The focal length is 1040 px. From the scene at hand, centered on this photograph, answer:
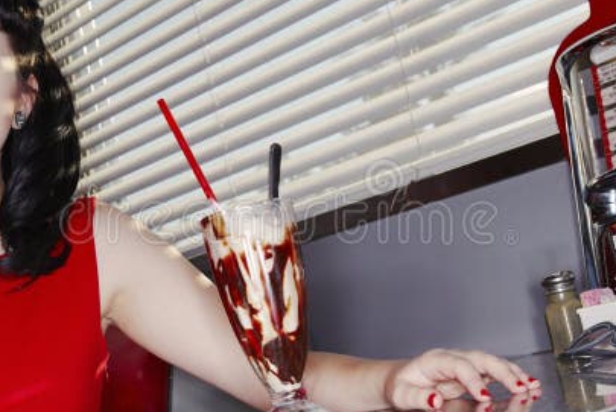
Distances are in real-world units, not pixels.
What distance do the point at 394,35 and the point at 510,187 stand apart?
14.7 inches

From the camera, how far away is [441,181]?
178cm

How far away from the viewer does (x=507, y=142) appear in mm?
1694

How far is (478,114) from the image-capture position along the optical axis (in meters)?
1.75

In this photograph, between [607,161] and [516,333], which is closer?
[607,161]

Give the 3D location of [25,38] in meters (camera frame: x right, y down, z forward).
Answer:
(-0.43, -0.26, 1.58)

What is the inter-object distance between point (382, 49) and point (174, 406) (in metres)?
0.73

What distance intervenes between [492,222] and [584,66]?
0.41 metres

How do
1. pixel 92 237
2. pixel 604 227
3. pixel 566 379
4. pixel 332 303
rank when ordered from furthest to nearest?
1. pixel 332 303
2. pixel 92 237
3. pixel 604 227
4. pixel 566 379

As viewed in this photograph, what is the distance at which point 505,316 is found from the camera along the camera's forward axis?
67.0 inches

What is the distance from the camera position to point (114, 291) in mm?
1551

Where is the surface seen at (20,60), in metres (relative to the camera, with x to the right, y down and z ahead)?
(-0.43, -0.22, 1.56)

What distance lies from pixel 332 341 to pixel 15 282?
73 centimetres

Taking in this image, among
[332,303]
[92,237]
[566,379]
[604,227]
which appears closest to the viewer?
[566,379]

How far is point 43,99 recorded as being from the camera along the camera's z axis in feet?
5.36

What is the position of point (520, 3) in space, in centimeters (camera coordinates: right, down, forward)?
(35, -33, 171)

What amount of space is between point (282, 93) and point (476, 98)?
49 centimetres

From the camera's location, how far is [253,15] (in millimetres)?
2135

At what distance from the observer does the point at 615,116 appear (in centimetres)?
131

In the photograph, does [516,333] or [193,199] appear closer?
[516,333]

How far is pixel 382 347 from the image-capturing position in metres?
1.92

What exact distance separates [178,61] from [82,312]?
1.02m

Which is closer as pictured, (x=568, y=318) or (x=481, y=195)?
(x=568, y=318)
